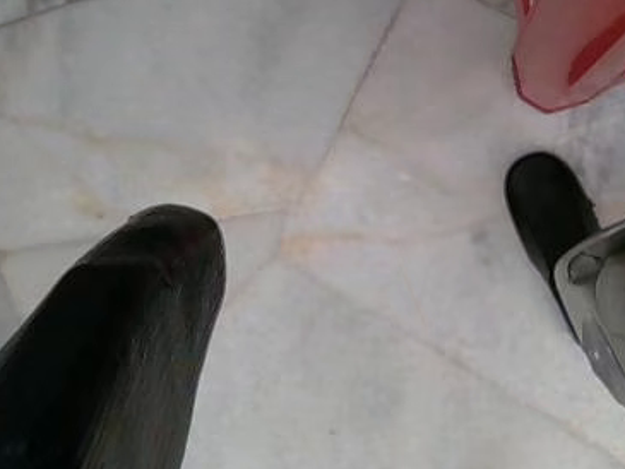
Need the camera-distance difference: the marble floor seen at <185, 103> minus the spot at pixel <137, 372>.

It's 63.0 centimeters deeper.

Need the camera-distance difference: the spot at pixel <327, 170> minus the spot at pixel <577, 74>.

It's 24.5 centimeters deeper.

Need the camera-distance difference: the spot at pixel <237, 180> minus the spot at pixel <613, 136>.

It's 10.2 centimeters deeper.

